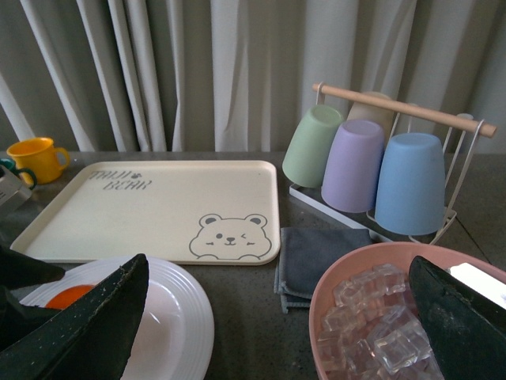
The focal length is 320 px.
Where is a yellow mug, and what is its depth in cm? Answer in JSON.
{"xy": [35, 158], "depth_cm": 56.5}
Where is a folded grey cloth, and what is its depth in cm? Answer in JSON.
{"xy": [316, 253], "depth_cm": 40.5}
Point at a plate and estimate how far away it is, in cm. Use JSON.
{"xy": [186, 317], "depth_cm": 32.2}
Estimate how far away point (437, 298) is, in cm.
8.5
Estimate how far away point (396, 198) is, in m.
0.36
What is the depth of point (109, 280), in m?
0.08
